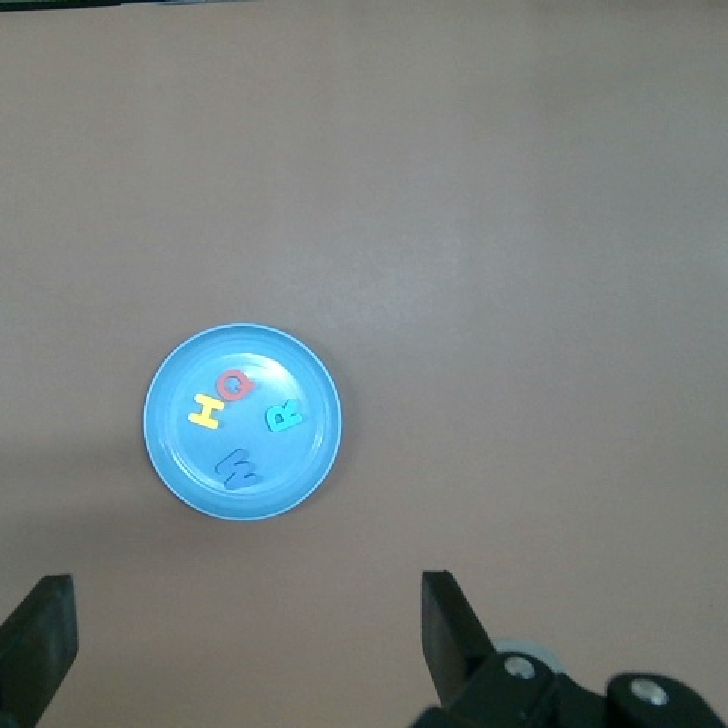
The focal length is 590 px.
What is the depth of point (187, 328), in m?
0.606
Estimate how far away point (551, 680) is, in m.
0.100
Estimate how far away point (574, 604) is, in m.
0.615
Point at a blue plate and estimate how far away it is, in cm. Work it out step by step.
Position in the image: (243, 416)
Opposite edges: (144, 421), (340, 421)
Apparent span = 340 - 144 = 196 px
Real span ≈ 19.6 cm
Distance = focal length * real span / apparent span = 590 * 19.6 / 196 = 59.0 cm
